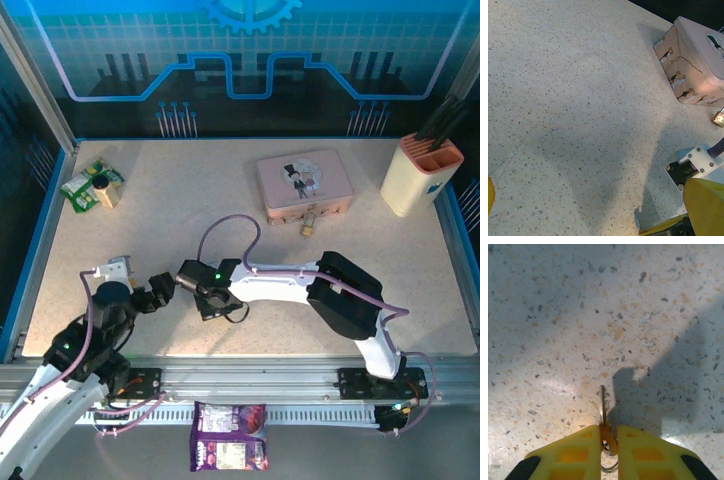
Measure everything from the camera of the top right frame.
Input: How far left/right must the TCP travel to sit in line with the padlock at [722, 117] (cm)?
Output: right: 29.5 cm
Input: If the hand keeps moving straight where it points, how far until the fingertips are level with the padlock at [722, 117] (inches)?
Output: approx. 12.2 in
